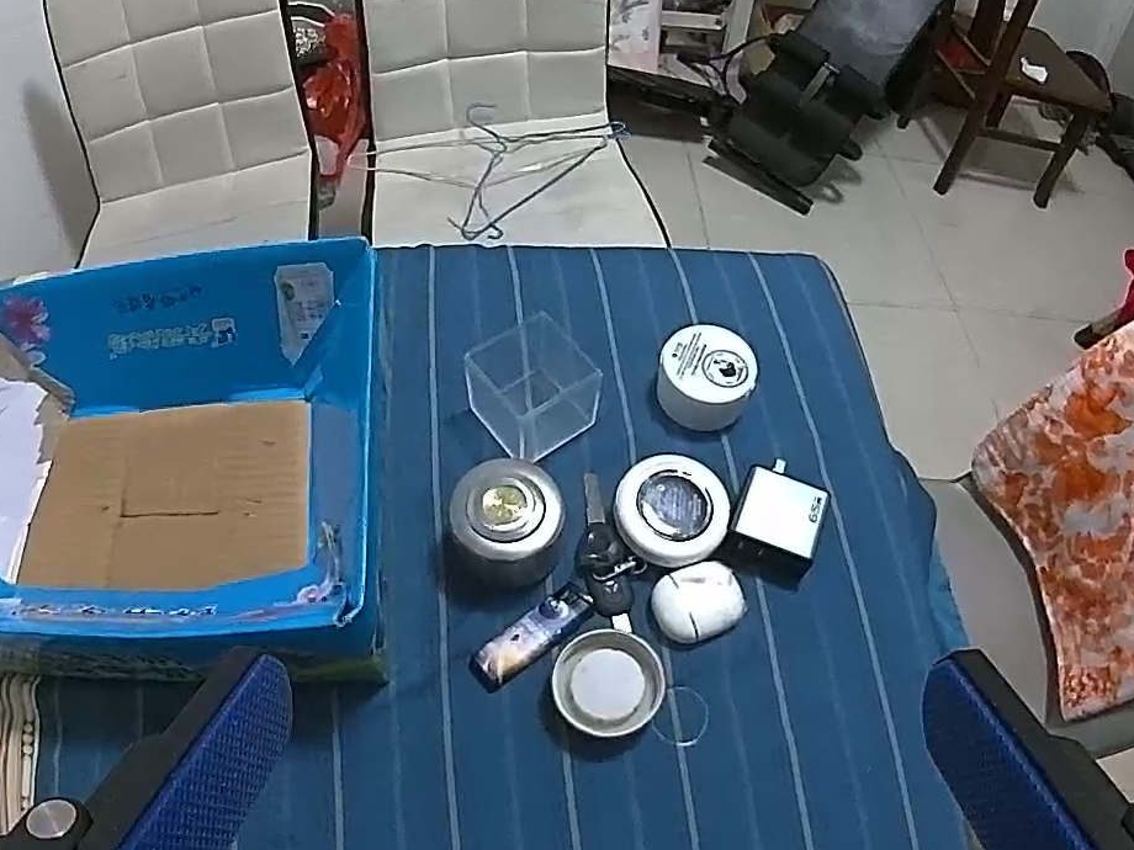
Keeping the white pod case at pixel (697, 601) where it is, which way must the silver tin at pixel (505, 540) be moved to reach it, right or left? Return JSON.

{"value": "right"}

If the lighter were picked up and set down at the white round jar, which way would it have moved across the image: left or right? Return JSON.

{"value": "right"}

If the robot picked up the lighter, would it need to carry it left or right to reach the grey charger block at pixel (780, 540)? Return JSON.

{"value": "right"}

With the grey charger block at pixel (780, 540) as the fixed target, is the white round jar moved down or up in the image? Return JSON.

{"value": "down"}

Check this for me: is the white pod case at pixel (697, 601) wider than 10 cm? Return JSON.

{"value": false}

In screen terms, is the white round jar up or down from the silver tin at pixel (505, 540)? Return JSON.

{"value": "up"}

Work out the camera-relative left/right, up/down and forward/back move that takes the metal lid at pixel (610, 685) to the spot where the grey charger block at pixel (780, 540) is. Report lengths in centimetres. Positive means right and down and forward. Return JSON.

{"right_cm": 10.7, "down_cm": -7.7, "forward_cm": 5.0}

